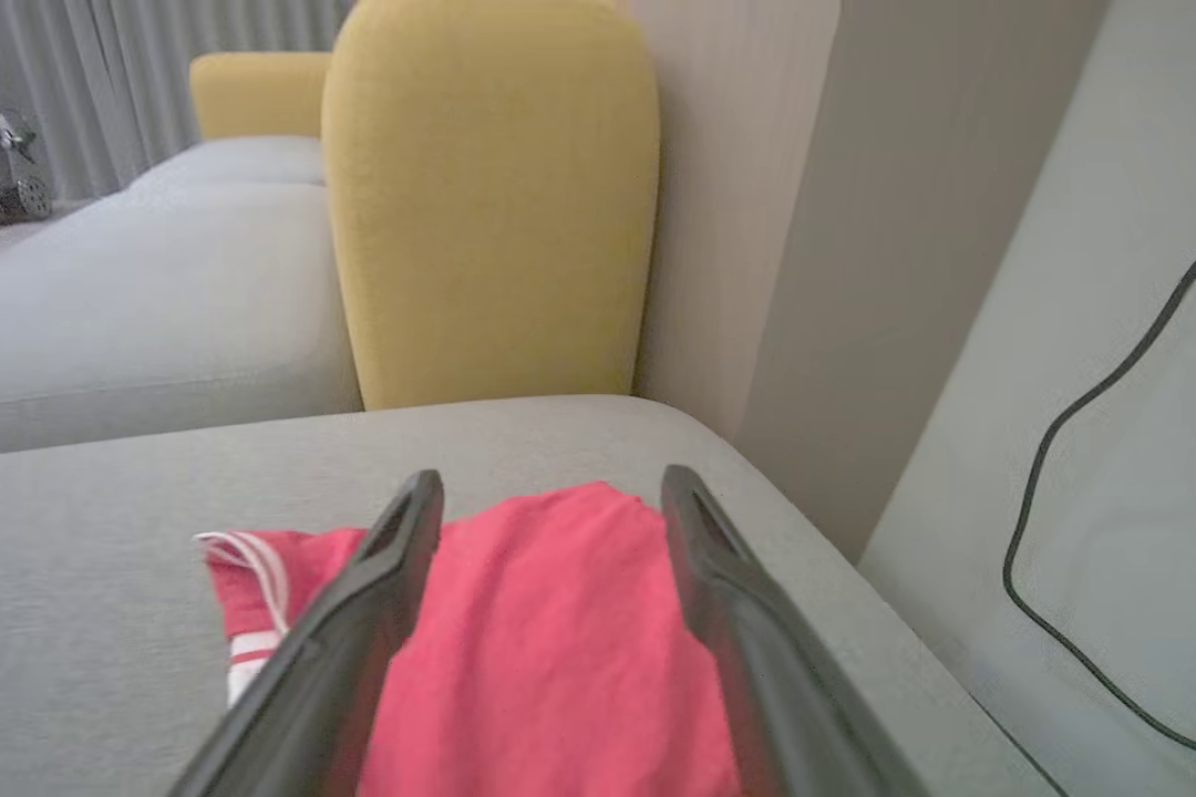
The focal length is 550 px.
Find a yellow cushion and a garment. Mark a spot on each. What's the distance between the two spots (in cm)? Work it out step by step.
Yellow cushion: at (492, 92), depth: about 43.7 cm
Garment: at (550, 693), depth: about 19.8 cm
Offset in the image plane: about 37.8 cm
Depth offset = 43.7 - 19.8 = 23.9 cm
Distance = sqrt(offset in the image plane^2 + depth offset^2) = sqrt(37.8^2 + 23.9^2) = 44.7 cm
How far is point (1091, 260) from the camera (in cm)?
42.7
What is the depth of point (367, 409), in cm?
61.6
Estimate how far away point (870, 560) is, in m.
0.680
